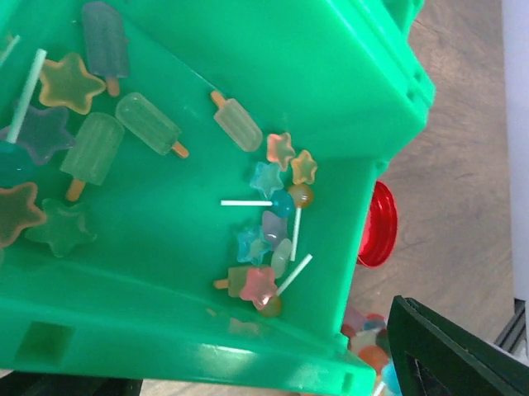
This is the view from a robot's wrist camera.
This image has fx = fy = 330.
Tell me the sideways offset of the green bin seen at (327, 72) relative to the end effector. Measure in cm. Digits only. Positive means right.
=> 2.3
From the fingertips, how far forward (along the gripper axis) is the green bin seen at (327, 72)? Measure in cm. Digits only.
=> 6.5
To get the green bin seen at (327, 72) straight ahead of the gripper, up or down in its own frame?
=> up
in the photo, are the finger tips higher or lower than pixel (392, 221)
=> lower
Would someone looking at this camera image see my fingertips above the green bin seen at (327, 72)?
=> no
